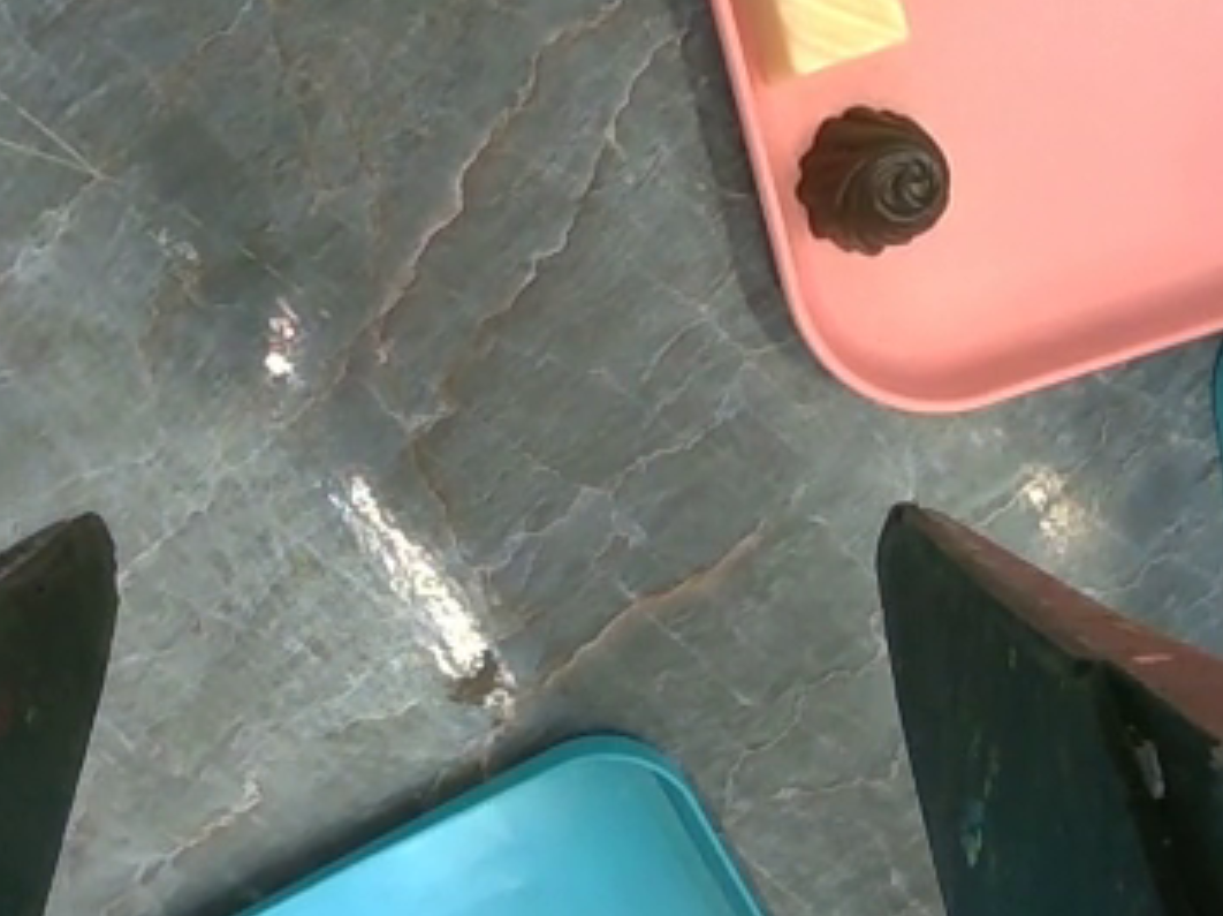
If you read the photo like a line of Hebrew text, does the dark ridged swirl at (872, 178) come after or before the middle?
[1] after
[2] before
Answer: 2
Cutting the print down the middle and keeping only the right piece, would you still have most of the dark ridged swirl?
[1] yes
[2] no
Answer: 1
